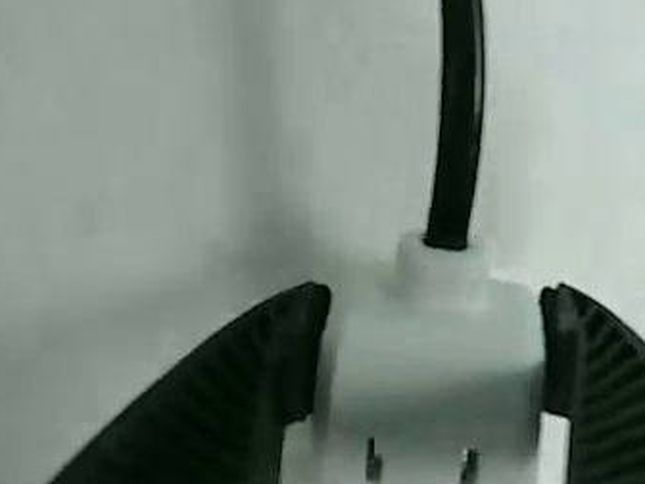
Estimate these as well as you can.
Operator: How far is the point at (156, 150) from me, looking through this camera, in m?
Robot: 0.145m
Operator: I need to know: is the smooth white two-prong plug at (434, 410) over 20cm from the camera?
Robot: no
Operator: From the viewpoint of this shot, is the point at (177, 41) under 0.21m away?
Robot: yes
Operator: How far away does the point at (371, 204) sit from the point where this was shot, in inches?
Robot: 5.8in
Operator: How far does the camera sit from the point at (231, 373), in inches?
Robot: 4.4in
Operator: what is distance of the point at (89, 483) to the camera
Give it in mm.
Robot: 94mm
